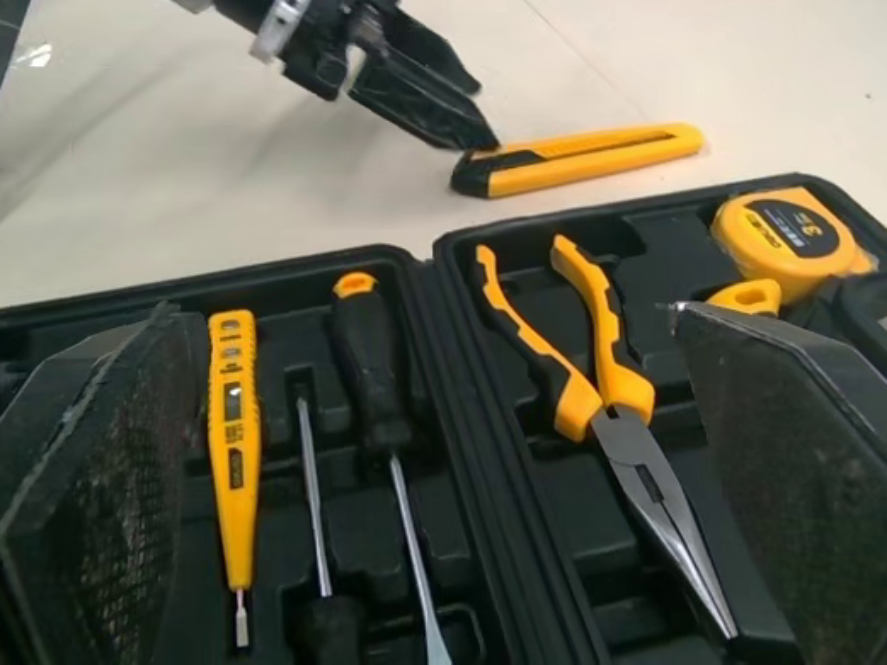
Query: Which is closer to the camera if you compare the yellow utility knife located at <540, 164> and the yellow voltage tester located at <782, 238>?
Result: The yellow voltage tester
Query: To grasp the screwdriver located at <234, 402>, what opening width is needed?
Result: 1.4 centimetres
